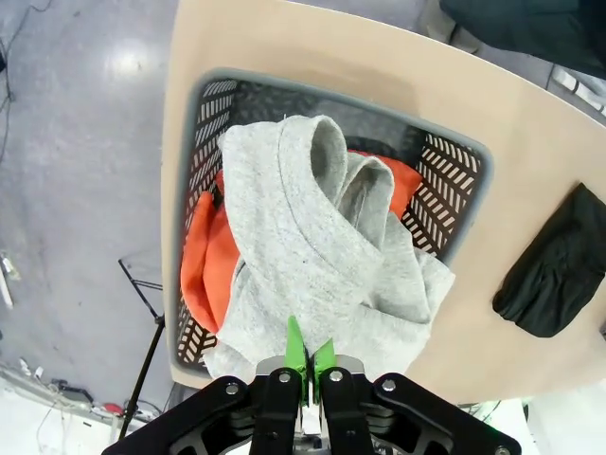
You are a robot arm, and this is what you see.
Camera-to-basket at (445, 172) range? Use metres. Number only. 0.29
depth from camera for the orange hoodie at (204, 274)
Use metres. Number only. 0.27
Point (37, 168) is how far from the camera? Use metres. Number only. 1.22
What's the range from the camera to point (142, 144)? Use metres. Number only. 1.21
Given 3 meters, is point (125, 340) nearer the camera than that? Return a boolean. true
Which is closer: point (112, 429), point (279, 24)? point (279, 24)
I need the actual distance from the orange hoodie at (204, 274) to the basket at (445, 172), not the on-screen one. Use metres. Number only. 0.23
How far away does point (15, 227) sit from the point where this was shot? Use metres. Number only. 1.37
